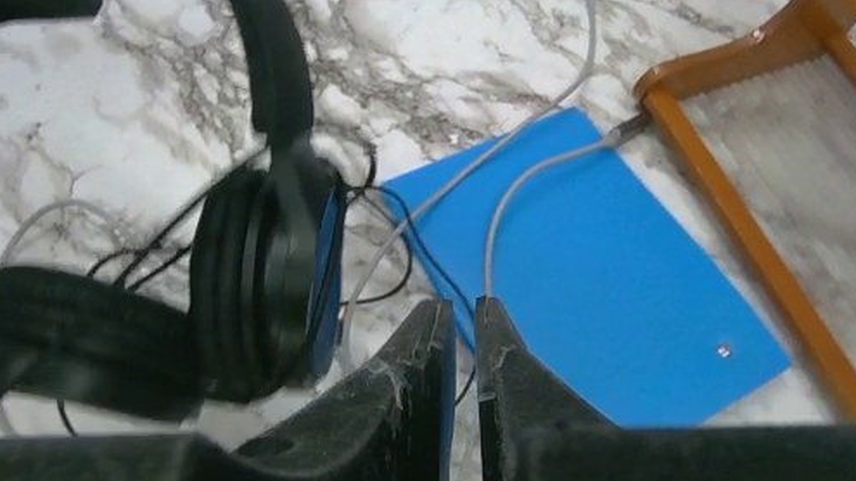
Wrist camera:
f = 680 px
the black headphones offset from the fingertips along pointing direction (metres): 0.012
lateral gap from the jaws to the black headphones (metres): left 0.107
